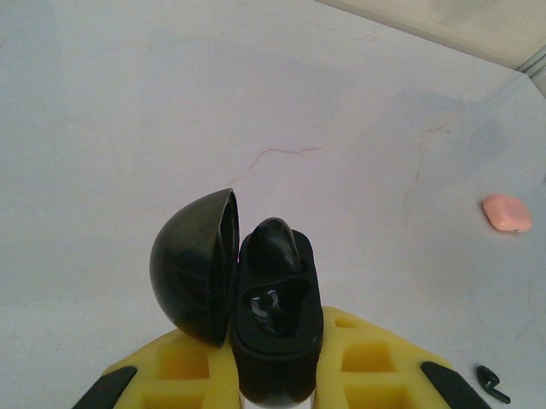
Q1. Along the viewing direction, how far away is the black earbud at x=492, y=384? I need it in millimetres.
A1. Approximately 261 mm

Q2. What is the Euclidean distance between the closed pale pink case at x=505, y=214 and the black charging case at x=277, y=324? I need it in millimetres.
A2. Approximately 395 mm

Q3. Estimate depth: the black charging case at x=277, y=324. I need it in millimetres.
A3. Approximately 75 mm

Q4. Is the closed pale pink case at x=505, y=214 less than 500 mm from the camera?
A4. Yes

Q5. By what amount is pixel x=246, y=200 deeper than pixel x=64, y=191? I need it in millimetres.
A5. Approximately 53 mm

